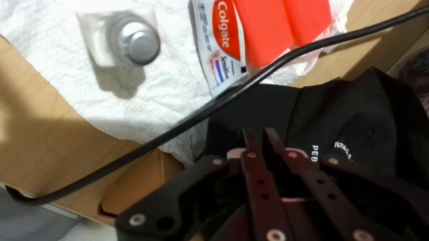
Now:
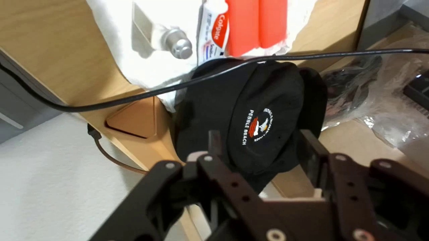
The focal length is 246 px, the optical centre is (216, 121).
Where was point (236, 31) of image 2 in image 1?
[252, 25]
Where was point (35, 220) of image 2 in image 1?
out of view
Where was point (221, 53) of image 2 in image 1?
[242, 69]
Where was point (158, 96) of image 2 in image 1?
[162, 149]
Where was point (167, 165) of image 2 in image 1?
on the gripper
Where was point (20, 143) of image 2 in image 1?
[78, 232]
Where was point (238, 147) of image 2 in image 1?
hidden
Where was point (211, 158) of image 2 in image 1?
on the gripper
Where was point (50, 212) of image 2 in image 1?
out of view
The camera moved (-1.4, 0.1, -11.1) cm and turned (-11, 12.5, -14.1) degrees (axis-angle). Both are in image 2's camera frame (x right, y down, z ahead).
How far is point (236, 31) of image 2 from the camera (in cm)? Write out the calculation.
Same point in image 1: (252, 25)
Lens distortion: small
With the camera's turn undone = (252, 25) rotated by (11, -12.5, 14.1) degrees = (229, -25)
Shift in y = -25 - 31 = -56 px
Pixels from centre = -25 - 121 = -146 px
Depth = (focal length · move down - pixels from centre · move ahead) / shift = (246 · 0.1 - (-146) · (-11.1)) / (-56) = (24.6 - 1620.6) / (-56) = -1596 / (-56) = 28.5 cm
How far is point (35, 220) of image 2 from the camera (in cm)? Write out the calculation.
Same point in image 1: out of view, so can't triangulate
Depth ≈ 72.7 cm
